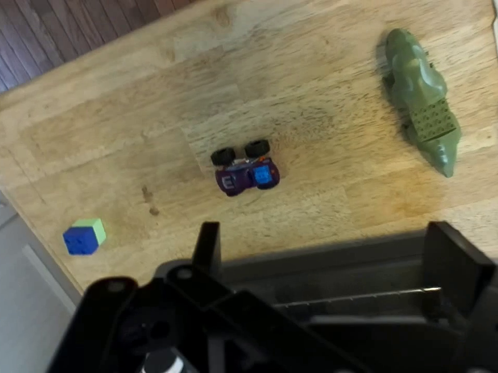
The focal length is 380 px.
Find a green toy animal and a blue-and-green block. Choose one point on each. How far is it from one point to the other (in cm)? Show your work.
Green toy animal: at (417, 84), depth ~ 33.4 cm
Blue-and-green block: at (85, 236), depth ~ 48.8 cm
Difference across the image ~ 39.0 cm
Depth difference = 48.8 - 33.4 = 15.4 cm
Straight-line distance = sqrt(difference across the image**2 + depth difference**2) = sqrt(39.0**2 + 15.4**2) = 41.9 cm
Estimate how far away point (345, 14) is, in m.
0.359
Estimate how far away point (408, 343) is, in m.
0.089
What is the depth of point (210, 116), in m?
0.428
